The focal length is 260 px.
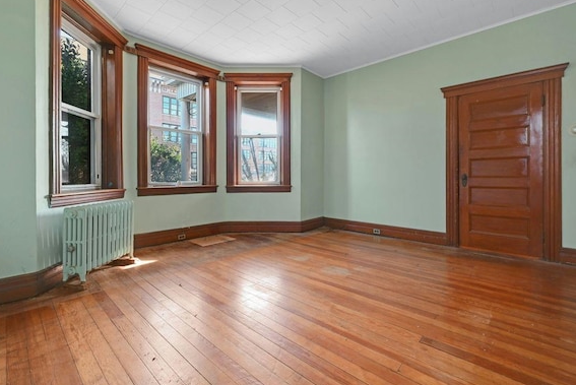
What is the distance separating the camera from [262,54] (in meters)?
4.04

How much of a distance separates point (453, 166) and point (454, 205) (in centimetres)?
54

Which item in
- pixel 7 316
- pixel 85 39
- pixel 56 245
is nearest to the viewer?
pixel 7 316

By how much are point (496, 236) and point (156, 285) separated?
399 centimetres

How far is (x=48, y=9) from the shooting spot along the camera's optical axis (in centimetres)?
220

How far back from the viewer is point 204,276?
8.51ft

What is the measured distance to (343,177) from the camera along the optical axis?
4845mm

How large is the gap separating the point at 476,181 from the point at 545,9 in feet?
6.63

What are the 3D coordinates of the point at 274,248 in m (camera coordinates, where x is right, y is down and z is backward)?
(-0.19, 0.77, -3.65)

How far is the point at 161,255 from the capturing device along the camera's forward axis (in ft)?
10.7

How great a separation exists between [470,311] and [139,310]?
243 centimetres

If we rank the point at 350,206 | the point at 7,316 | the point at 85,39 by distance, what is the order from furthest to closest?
the point at 350,206 → the point at 85,39 → the point at 7,316

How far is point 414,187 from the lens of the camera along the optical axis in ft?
13.2

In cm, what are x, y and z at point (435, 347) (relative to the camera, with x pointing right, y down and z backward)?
(83, 88, -155)

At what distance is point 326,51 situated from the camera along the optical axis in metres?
3.96

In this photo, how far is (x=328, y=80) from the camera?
5.02 m

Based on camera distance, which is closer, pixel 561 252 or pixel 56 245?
pixel 56 245

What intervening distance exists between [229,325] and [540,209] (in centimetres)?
366

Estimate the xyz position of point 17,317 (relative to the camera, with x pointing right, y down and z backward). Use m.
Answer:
(-1.89, 0.87, -1.80)

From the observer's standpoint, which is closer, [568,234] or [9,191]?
[9,191]

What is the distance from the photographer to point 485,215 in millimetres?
3526

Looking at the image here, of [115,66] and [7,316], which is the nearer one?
[7,316]

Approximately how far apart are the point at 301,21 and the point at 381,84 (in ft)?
5.98
